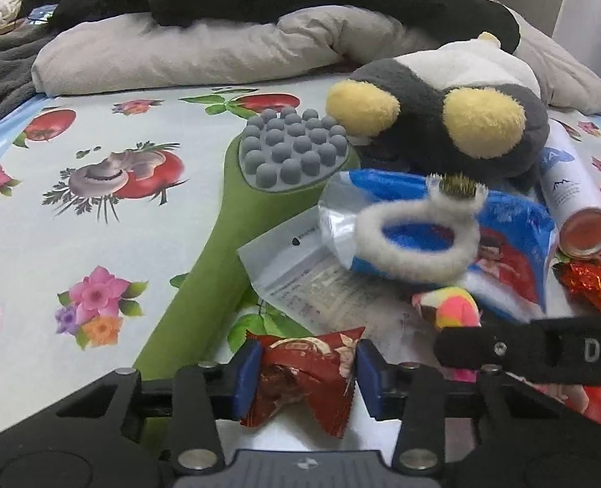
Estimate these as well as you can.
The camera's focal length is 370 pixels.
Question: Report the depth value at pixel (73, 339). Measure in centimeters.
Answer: 18 centimetres.

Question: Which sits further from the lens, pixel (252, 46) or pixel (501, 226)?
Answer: Pixel (252, 46).

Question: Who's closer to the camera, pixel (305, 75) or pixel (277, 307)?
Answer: Pixel (277, 307).

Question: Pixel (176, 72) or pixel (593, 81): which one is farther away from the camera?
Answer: Pixel (593, 81).

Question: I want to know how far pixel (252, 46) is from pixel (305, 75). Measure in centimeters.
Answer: 8 centimetres.

